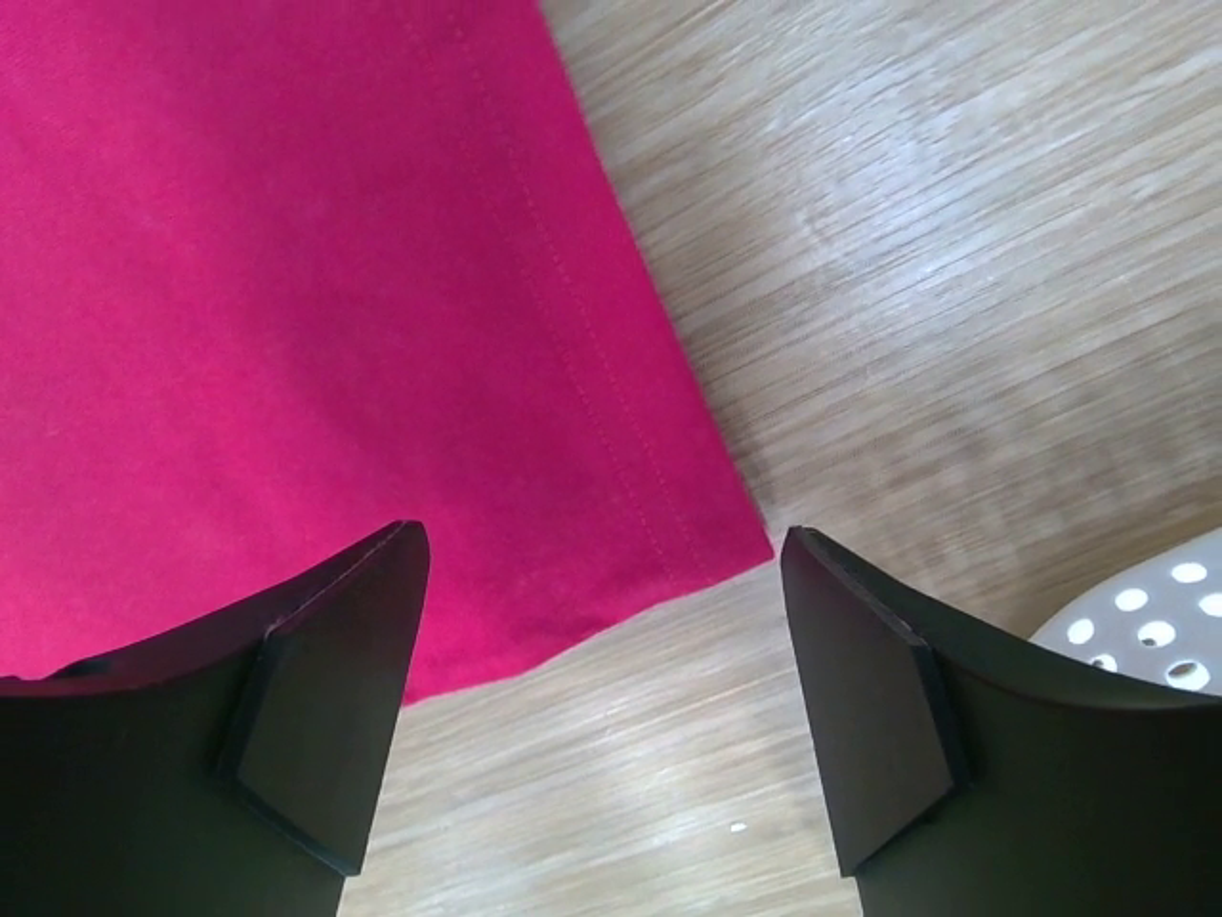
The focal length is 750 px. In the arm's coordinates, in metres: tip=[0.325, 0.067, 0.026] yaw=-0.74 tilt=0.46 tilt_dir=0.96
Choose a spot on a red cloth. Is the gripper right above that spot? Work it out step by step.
Red cloth: at (325, 281)
Going straight down, the gripper lands at: (605, 515)
Gap right in the image: about -0.054 m
Gap up in the image: about 0.049 m
Image right, in the arm's axes = (cos(yaw), sin(yaw)) = (cos(-0.74), sin(-0.74)) = (0.738, -0.674)
Image up, in the arm's axes = (-sin(yaw), cos(yaw)) = (0.674, 0.738)
Move = gap right * image right + gap up * image up = -0.054 * (0.738, -0.674) + 0.049 * (0.674, 0.738) = (-0.007, 0.073) m
New position = tip + move = (0.325, 0.067) + (-0.007, 0.073) = (0.318, 0.140) m
Distance to move = sqrt((-0.007)^2 + 0.073^2) = 0.073 m
Lined up (within 0.02 m)? 0.073 >= 0.02, so no
